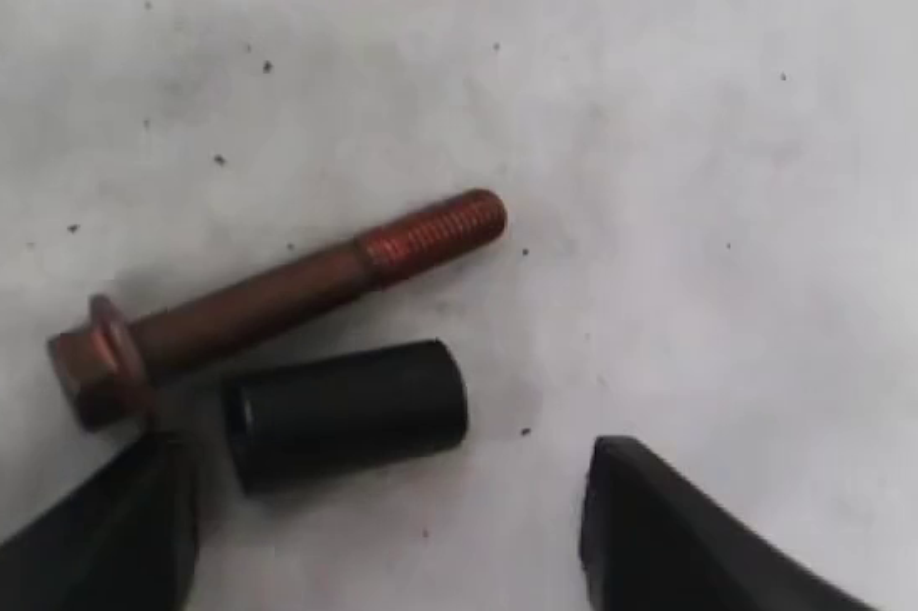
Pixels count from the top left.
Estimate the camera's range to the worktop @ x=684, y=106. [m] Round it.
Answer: Approximately 0.17m
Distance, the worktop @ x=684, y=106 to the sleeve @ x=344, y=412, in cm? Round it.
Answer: Approximately 10cm
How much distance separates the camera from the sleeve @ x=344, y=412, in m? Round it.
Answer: Approximately 0.12m
